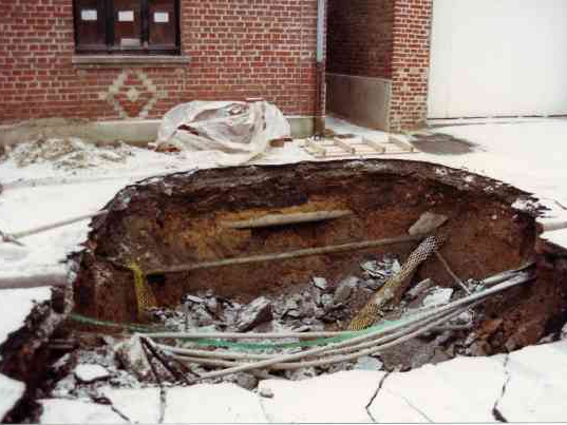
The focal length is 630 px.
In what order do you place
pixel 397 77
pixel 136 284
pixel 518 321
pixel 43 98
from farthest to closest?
pixel 397 77
pixel 43 98
pixel 136 284
pixel 518 321

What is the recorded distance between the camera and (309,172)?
783 centimetres

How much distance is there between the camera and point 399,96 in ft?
34.3

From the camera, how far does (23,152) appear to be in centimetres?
826

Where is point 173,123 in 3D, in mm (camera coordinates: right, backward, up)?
(-1524, -8727, 1232)

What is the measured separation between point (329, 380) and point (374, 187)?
4563 millimetres

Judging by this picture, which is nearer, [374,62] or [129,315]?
[129,315]

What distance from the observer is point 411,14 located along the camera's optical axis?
10.1m

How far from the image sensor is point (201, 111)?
28.4ft

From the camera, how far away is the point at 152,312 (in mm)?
6610

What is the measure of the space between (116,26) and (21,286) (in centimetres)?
513

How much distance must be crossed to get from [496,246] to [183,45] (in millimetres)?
5184

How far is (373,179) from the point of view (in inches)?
314

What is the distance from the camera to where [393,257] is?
7.92m

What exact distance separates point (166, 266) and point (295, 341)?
1682mm

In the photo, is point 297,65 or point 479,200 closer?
point 479,200

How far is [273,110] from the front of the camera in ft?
29.9

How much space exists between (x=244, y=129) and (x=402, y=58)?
3324 millimetres

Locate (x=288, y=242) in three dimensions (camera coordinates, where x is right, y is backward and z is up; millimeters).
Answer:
(68, -7965, -376)

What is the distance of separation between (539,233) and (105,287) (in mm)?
4066

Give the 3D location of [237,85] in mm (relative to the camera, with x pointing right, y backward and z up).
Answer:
(-698, -9437, 1906)

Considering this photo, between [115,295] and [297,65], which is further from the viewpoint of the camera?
[297,65]

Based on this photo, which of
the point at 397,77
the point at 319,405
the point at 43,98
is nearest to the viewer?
the point at 319,405
